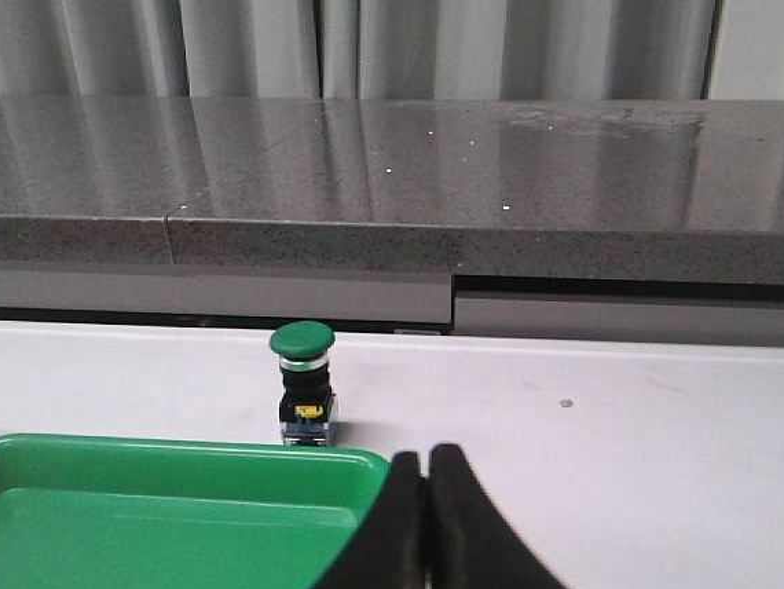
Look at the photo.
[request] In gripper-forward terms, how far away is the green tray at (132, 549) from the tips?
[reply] 7.3 in.
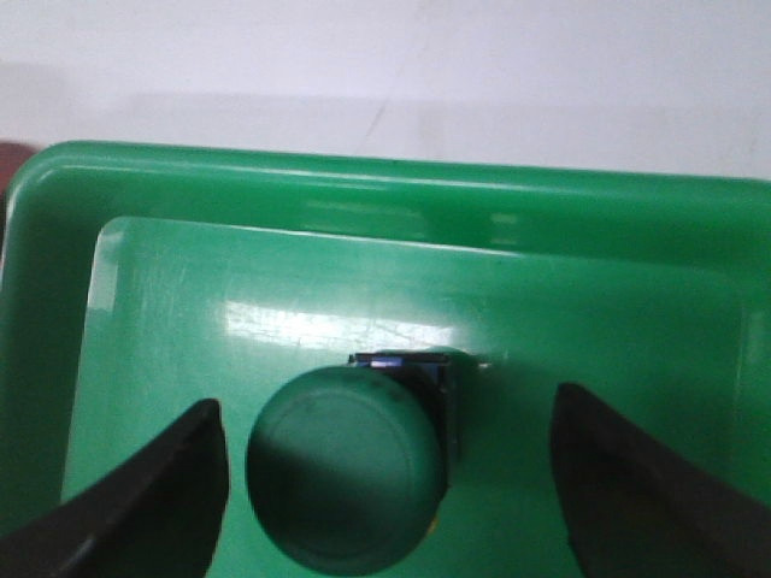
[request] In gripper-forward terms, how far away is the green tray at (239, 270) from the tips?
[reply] 3.7 in.
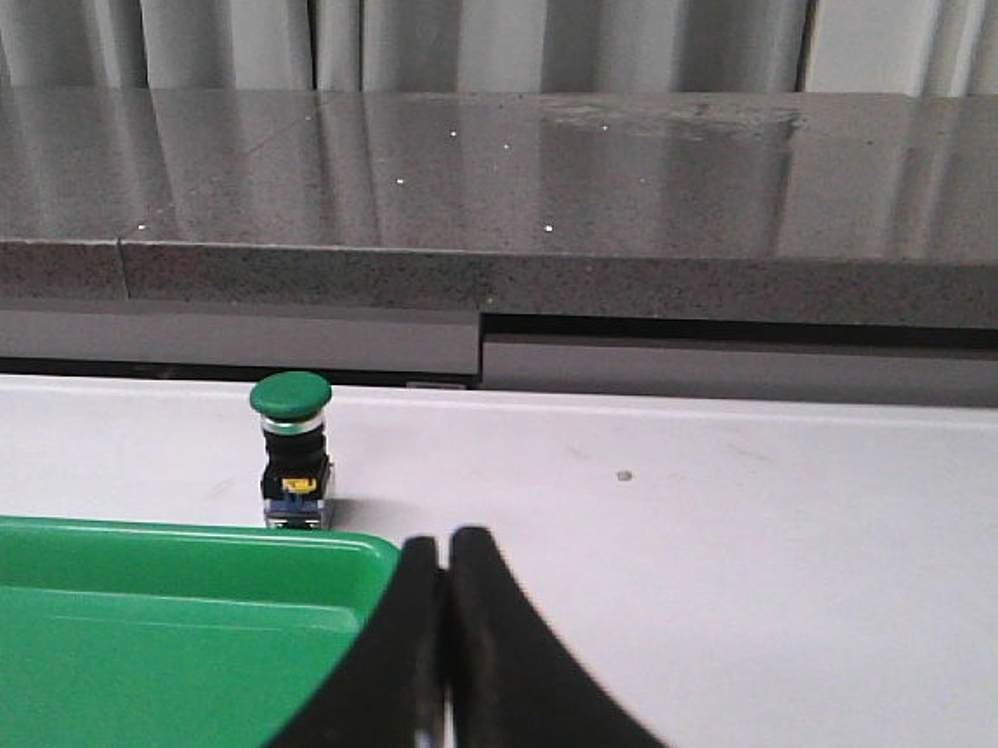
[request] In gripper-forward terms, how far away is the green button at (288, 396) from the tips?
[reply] 10.5 in.
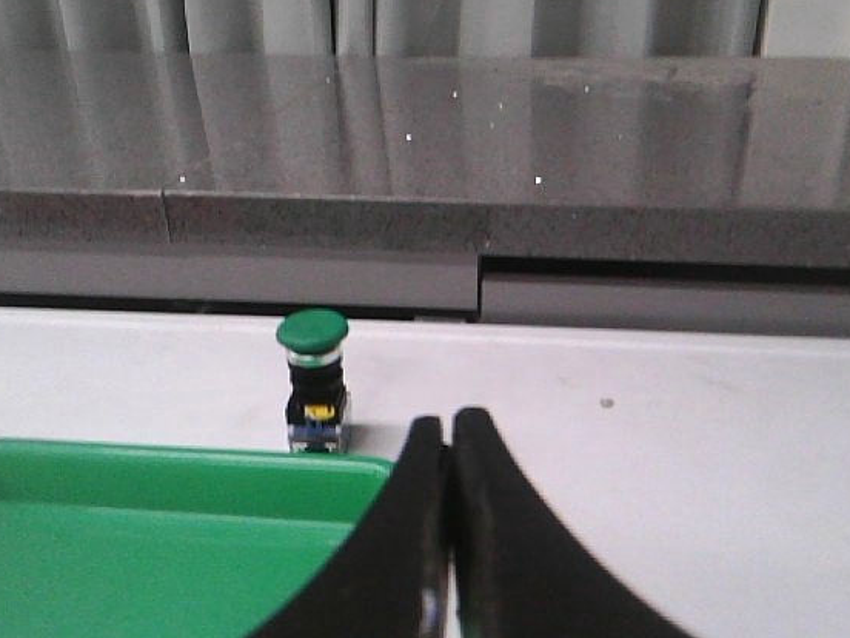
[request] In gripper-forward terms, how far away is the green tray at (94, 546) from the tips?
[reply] 7.6 in.
